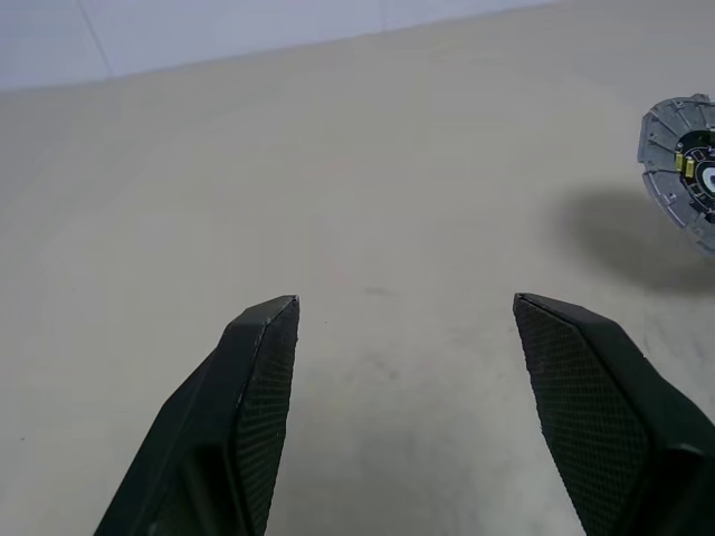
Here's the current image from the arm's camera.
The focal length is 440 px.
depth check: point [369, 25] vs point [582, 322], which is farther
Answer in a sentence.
I'd go with point [369, 25].

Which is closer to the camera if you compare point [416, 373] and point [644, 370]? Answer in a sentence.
The nearer one is point [644, 370].

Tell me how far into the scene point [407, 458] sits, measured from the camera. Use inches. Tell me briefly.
Estimated at 6.0 in.

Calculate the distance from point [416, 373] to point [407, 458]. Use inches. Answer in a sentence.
The distance is about 1.4 in.

